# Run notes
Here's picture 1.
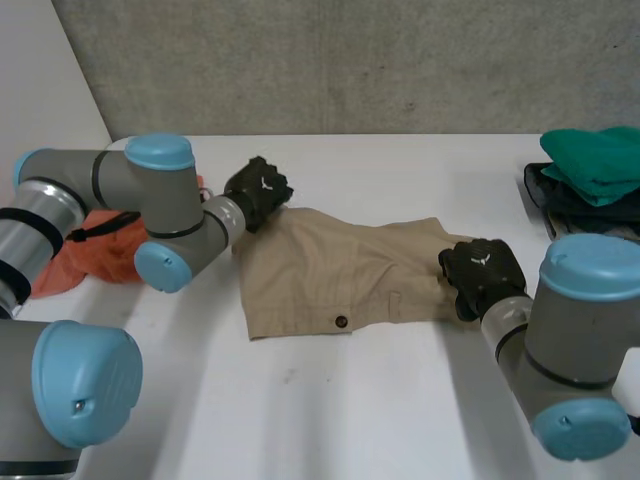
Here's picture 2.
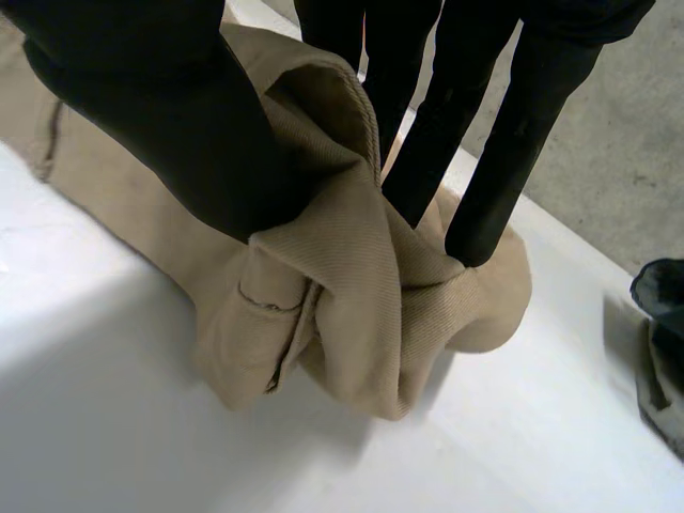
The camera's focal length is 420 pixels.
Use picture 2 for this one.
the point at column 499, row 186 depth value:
5.2 inches.
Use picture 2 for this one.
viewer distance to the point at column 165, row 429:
4.6 inches.
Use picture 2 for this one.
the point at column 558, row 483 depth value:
7.2 inches.
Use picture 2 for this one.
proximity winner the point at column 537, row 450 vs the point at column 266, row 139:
The point at column 266, row 139.
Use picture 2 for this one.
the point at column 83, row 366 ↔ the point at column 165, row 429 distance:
1.1 inches.
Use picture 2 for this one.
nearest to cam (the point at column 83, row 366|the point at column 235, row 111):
The point at column 235, row 111.
